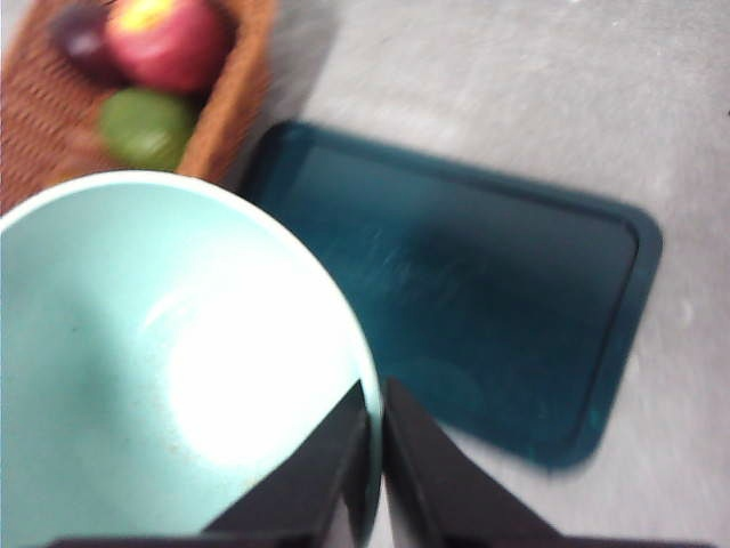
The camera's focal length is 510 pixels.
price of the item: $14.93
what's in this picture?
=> a gripper is holding a pale mint bowl-like item over a grey surface, with a dark teal tray and a brown basket of fruit nearby.
Which of point x=613, y=167 or point x=185, y=218 is the shorter distance from the camera?
=> point x=185, y=218
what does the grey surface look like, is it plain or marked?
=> it's a mottled grey, a bit like concrete.
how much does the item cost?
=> $14.93
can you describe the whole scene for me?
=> a pale mint, rounded dish-like item fills the lower left, pinched by dark gripper fingers at the bottom. behind it an empty dark teal rectangular tray rests on a grey surface. in the top left corner there's an orange-brown basket with red, green and dark purple fruit in it.
Could you check which is nearer to the camera, the tray at x=478, y=296 or point x=145, y=452?
=> point x=145, y=452
